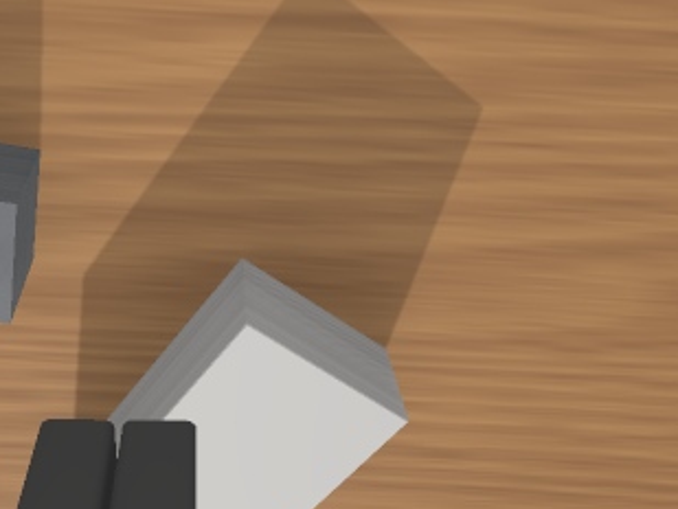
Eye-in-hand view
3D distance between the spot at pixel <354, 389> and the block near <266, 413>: 2.6 cm.
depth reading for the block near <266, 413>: 24.0 cm.
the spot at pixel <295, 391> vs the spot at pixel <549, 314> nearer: The spot at pixel <295, 391>.
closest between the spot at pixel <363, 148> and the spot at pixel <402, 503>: The spot at pixel <363, 148>.
